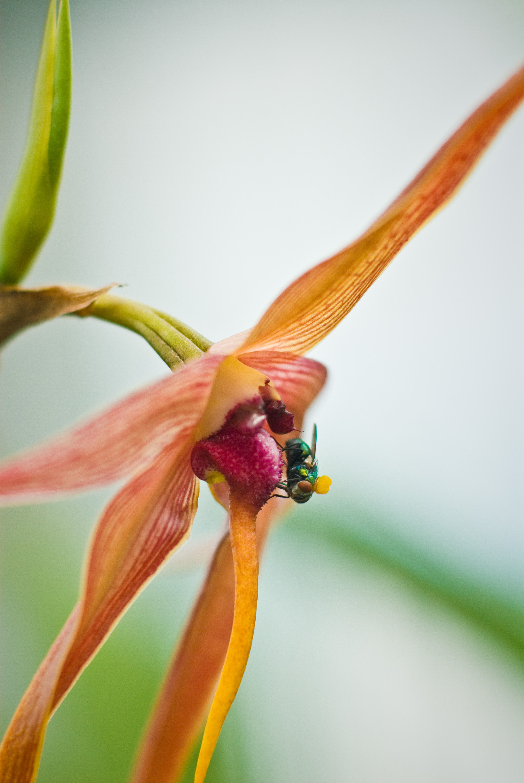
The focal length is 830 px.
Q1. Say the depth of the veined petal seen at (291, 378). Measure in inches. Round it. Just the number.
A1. 4

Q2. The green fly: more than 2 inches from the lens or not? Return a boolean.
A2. True

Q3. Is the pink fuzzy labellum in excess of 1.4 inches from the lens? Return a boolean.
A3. True

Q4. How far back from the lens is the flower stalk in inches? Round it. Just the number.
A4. 3

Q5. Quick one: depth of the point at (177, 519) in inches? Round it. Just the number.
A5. 3

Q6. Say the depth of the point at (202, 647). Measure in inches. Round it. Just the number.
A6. 3

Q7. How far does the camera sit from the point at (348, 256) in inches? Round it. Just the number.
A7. 3

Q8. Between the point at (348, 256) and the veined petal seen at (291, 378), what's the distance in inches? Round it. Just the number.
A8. 1

